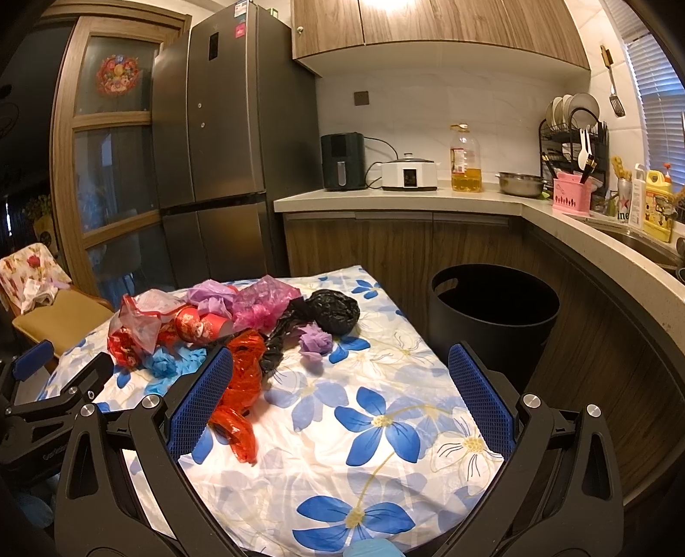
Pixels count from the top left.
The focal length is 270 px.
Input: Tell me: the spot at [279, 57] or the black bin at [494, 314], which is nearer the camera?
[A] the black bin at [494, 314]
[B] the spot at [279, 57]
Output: A
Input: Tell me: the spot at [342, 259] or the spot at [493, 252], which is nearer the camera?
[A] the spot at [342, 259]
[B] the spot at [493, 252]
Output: B
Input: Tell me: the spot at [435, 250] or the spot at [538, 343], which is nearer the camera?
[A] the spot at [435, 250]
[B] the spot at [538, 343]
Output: B
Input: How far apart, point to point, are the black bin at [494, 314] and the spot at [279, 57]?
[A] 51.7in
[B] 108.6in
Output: A
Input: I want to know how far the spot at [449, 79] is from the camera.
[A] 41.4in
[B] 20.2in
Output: A
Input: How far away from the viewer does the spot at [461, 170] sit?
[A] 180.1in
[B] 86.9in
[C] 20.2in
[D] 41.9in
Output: D
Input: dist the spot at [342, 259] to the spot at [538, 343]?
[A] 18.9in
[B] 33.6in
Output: B
